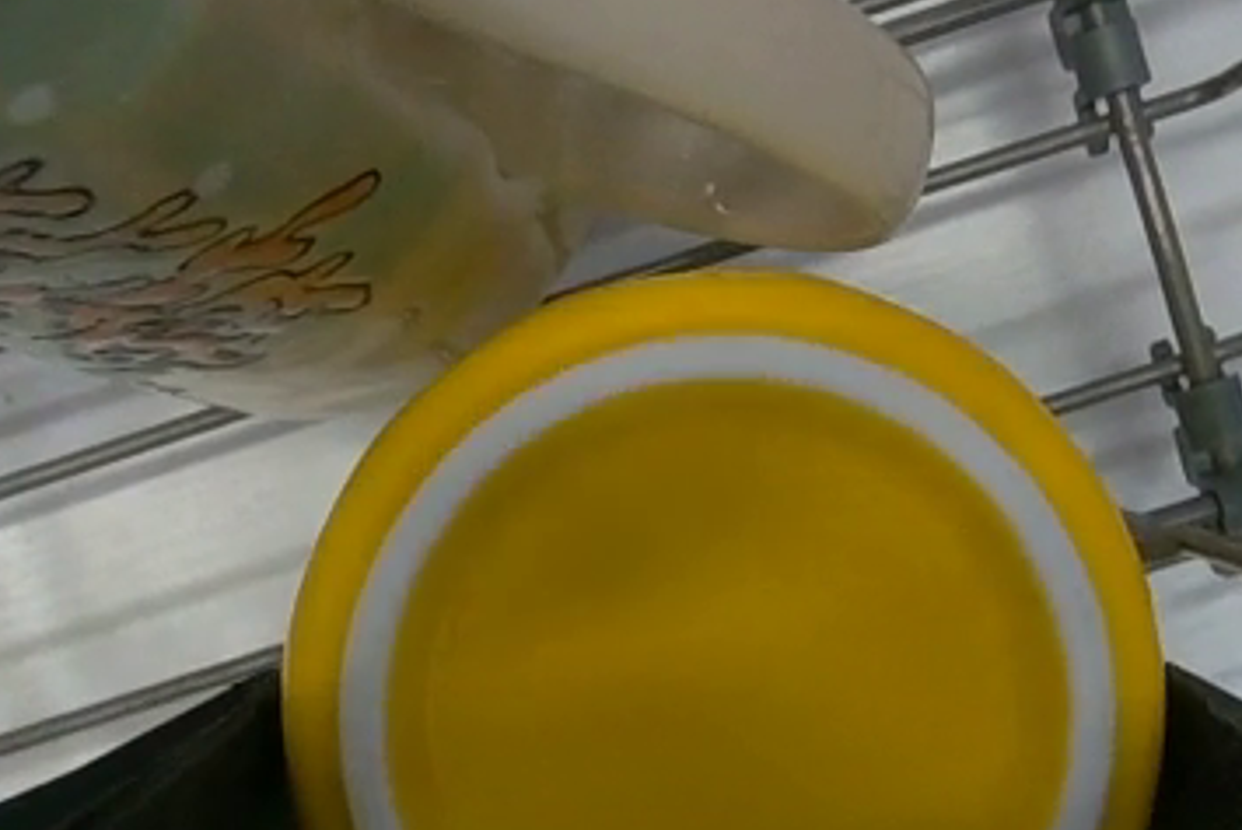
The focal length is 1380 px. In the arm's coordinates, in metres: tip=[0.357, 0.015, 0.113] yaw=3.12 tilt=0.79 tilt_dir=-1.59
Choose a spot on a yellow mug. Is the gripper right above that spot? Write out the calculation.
Yellow mug: pixel (722, 670)
Going straight down, the gripper lands at: (718, 663)
Offset right in the picture ≈ 0.001 m
Offset up in the picture ≈ 0.004 m
Picture right, in the arm's axes = (cos(yaw), sin(yaw)) = (cos(3.12), sin(3.12)) = (-1.000, 0.022)
Picture up, in the arm's axes = (-sin(yaw), cos(yaw)) = (-0.022, -1.000)
Move = offset right × picture right + offset up × picture up = 0.001 × (-1.000, 0.022) + 0.004 × (-0.022, -1.000) = (-0.001, -0.004) m
New position = tip + move = (0.357, 0.015) + (-0.001, -0.004) = (0.356, 0.011) m
Length of the move = √((-0.001)² + (-0.004)²) = 0.004 m
Lined up (within 0.02 m)? 0.004 < 0.02, so yes
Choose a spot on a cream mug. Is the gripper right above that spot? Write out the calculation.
Cream mug: pixel (92, 1)
Going straight down, the gripper lands at: (718, 663)
Offset right in the picture ≈ -0.036 m
Offset up in the picture ≈ 0.052 m
Picture right, in the arm's axes = (cos(yaw), sin(yaw)) = (cos(3.12), sin(3.12)) = (-1.000, 0.022)
Picture up, in the arm's axes = (-sin(yaw), cos(yaw)) = (-0.022, -1.000)
Move = offset right × picture right + offset up × picture up = -0.036 × (-1.000, 0.022) + 0.052 × (-0.022, -1.000) = (0.035, -0.053) m
New position = tip + move = (0.357, 0.015) + (0.035, -0.053) = (0.392, -0.038) m
Length of the move = √(0.035² + (-0.053)²) = 0.064 m
Lined up (within 0.02 m)? 0.064 ≥ 0.02, so no
